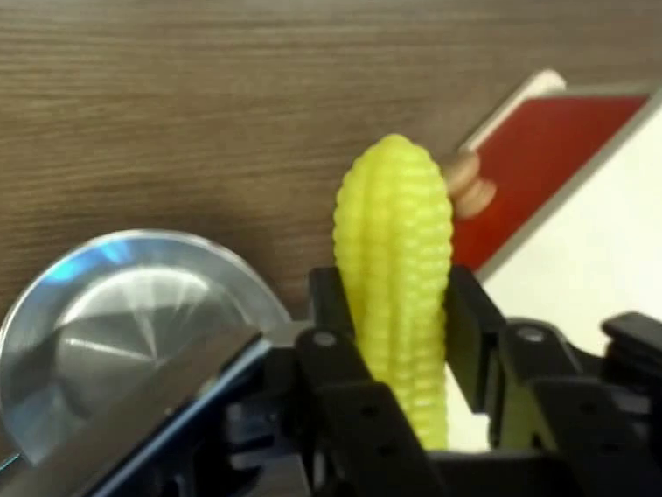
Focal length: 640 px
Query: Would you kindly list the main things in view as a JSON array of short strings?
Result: ["yellow toy corn", "black gripper", "round shiny metal bowl or pan", "red and white flat object", "wood-grain surface"]
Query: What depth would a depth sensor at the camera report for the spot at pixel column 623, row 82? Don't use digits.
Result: thirteen inches
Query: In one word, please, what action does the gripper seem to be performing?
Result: Grasping
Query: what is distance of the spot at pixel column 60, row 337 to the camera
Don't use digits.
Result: twelve inches
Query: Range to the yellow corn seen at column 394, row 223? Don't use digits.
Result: six inches
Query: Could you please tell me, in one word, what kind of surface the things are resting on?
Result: Table
